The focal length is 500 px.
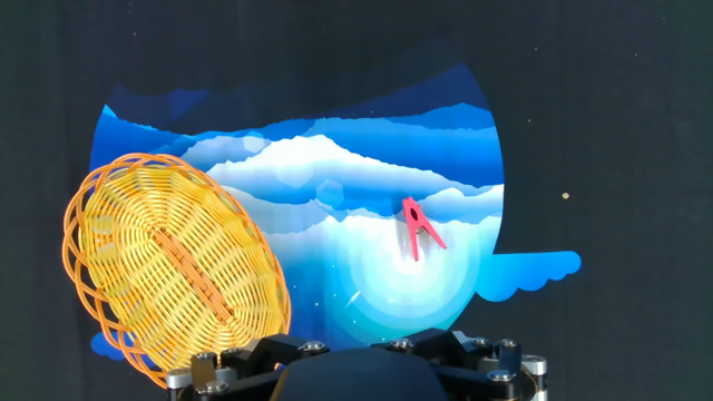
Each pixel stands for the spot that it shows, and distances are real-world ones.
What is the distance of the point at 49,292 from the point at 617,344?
1.660 feet

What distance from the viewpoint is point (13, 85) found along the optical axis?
438 mm

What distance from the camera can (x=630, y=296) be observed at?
45.1cm

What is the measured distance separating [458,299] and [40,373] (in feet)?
1.240

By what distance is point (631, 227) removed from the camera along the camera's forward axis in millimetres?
449

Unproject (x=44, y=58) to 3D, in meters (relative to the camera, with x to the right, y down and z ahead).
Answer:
(-0.276, -0.129, 0.439)

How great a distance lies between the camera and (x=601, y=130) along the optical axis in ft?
1.466

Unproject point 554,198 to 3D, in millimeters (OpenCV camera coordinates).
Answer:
(172, -7, 448)

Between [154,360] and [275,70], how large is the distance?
26.5 cm

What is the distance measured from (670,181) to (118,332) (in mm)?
490

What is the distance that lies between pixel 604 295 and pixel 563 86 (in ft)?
0.622

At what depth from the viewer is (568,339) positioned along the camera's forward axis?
452 millimetres

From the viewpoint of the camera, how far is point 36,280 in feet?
1.453

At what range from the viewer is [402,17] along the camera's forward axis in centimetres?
44.3

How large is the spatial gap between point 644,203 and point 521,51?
17.3 cm

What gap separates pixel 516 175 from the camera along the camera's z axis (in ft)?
1.466

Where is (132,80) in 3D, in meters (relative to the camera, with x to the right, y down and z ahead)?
(-0.199, -0.110, 0.441)

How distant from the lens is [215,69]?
1.449 ft
